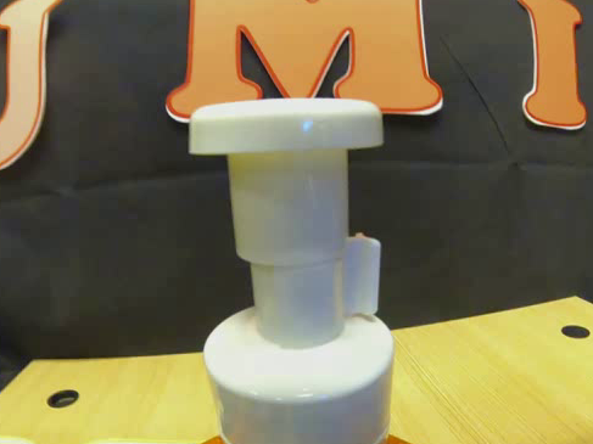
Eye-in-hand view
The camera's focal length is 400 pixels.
From where the camera sits, does the wooden table at (496, 400) lie nearer than the white pump bottle at (294, 366)? Format: JSON
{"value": false}
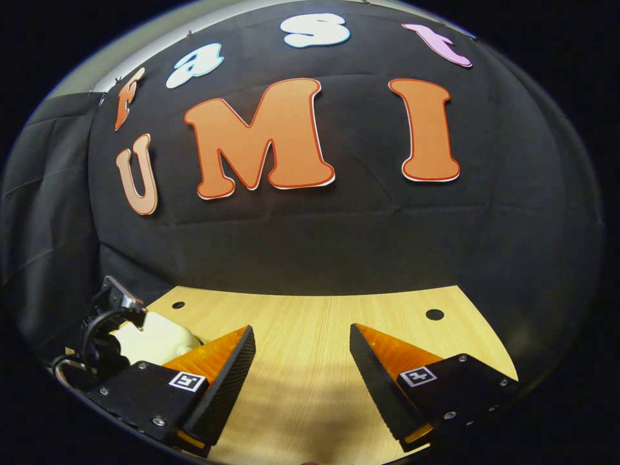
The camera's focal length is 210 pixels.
From where the camera sits, does the table at (307, 401) lie nearer than the point at (251, 383)? Format: JSON
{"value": true}
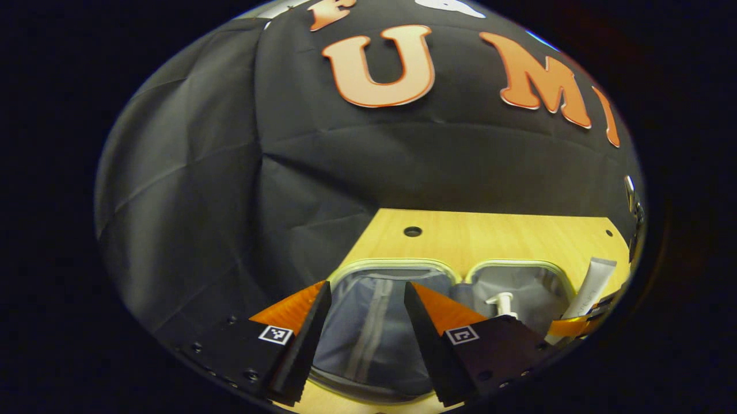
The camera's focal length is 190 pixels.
From where the camera sits, does the suitcase at (374, 328) lie nearer than the point at (515, 149)? Format: JSON
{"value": true}
